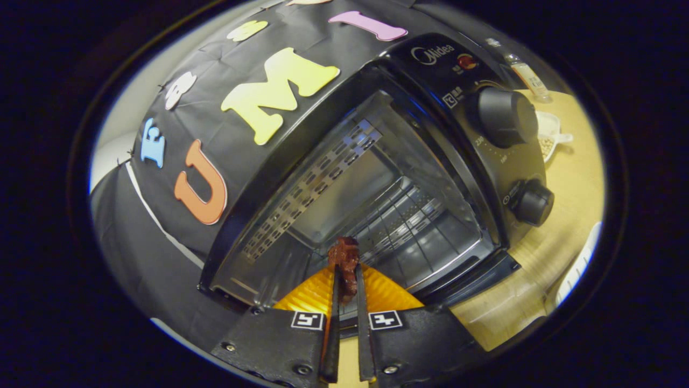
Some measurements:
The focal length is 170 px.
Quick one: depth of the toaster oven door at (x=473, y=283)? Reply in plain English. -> It's roughly 3.7 in from the lens.
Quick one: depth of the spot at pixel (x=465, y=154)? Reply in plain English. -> It's roughly 2.6 in from the lens.
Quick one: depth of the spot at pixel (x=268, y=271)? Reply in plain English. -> It's roughly 7.7 in from the lens.
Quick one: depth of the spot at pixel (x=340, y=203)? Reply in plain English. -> It's roughly 11.3 in from the lens.
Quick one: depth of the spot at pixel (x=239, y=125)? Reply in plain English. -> It's roughly 16.4 in from the lens.
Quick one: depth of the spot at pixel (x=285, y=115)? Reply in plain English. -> It's roughly 16.4 in from the lens.
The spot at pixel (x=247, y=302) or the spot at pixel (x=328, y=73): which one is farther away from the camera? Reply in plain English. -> The spot at pixel (x=328, y=73).
